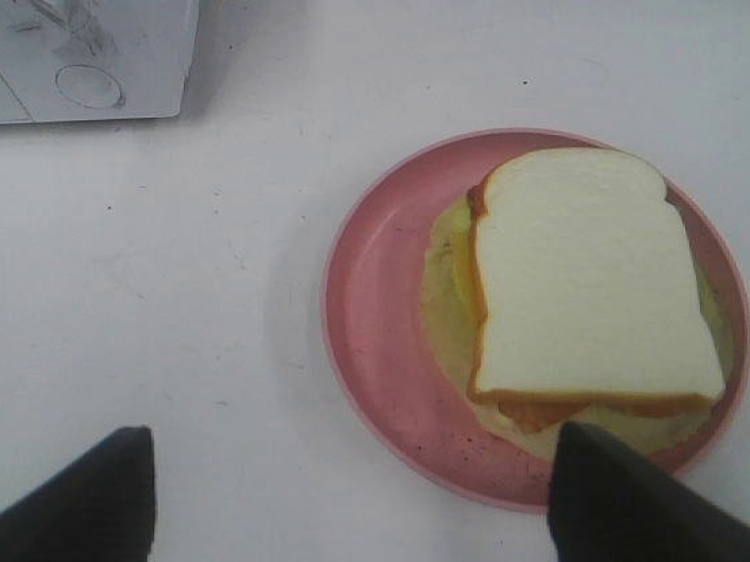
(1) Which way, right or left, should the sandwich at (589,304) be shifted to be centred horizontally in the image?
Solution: Left.
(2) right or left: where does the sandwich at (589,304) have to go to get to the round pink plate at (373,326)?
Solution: Left.
